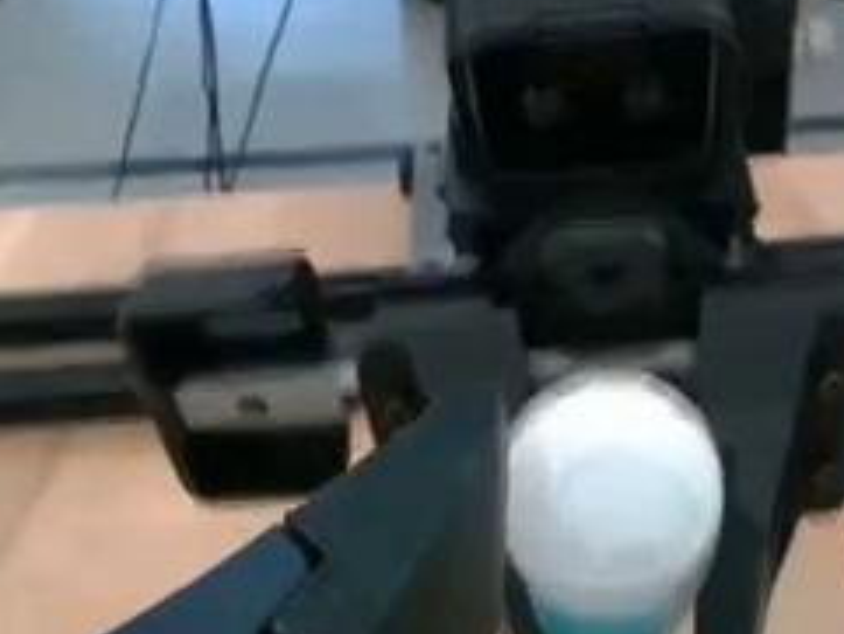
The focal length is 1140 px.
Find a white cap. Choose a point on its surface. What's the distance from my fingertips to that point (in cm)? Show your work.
Where the fingertips would meet: pixel (671, 421), depth ~ 11.0 cm
White cap: pixel (611, 481), depth ~ 11.4 cm
Ahead = object depth - fingertip depth = 11.4 - 11.0 = 0.4 cm
Right of the fingertips ~ -0.6 cm
Down from the fingertips ~ 0.7 cm
Straight-line distance = sqrt(ahead**2 + right**2 + down**2) = sqrt(0.4**2 + (-0.6)**2 + 0.7**2) = 1.0 cm
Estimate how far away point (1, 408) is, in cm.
47.3
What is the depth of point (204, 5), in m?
2.838
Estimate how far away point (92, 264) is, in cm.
56.6
